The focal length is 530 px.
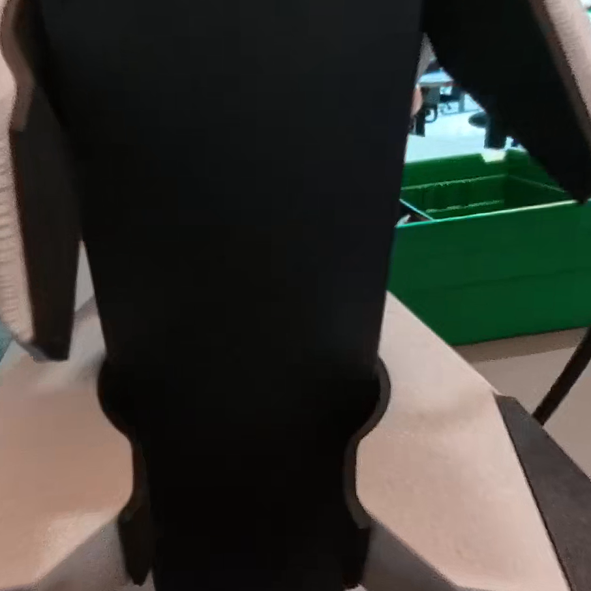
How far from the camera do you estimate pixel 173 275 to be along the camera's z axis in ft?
0.261

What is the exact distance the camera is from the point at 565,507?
74mm

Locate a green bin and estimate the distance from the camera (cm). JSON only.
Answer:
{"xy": [500, 258], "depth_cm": 37.3}

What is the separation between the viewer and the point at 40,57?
0.211 feet

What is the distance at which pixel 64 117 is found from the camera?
0.218 feet

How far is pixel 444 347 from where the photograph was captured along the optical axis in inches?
4.13

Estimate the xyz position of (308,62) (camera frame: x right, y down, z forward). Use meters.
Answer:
(0.001, -0.028, 0.066)

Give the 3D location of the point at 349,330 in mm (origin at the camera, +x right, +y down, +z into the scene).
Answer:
(8, 6, 89)

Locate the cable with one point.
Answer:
(584, 346)

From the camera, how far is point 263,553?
0.365 ft

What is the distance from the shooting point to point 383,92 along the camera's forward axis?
6.9 centimetres

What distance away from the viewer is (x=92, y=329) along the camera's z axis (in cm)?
10.2
